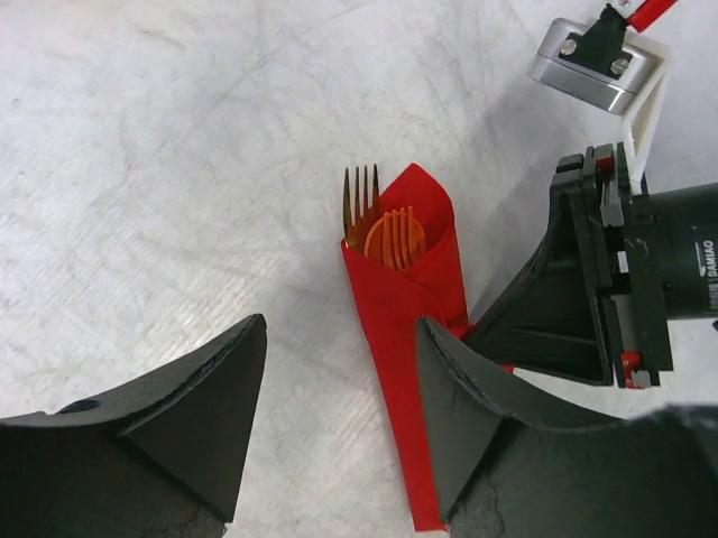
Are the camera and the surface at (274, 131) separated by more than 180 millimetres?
yep
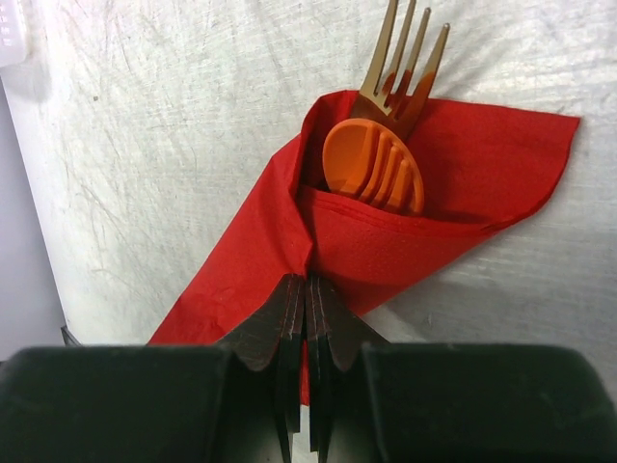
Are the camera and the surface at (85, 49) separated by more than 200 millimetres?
yep
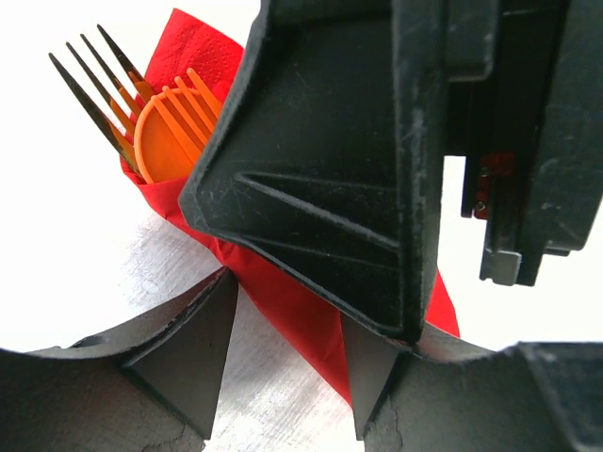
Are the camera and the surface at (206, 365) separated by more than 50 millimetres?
yep
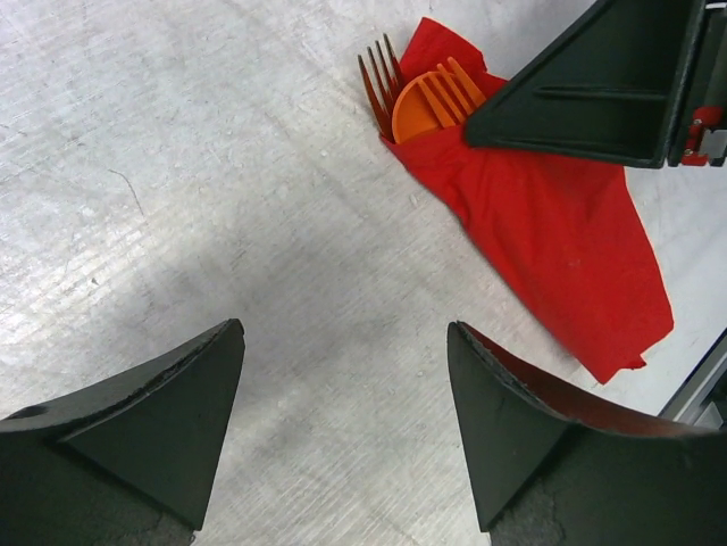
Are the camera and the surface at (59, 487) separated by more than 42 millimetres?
yep
